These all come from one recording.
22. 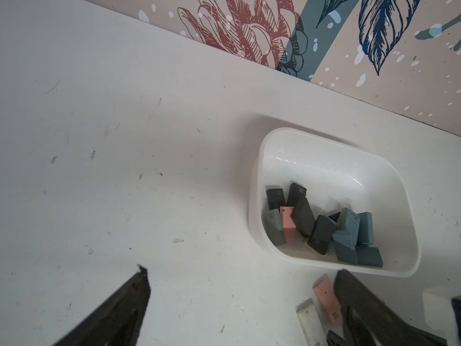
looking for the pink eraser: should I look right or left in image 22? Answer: right
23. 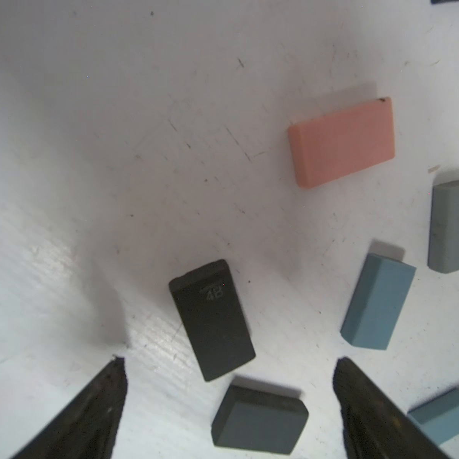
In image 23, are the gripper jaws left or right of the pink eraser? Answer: left
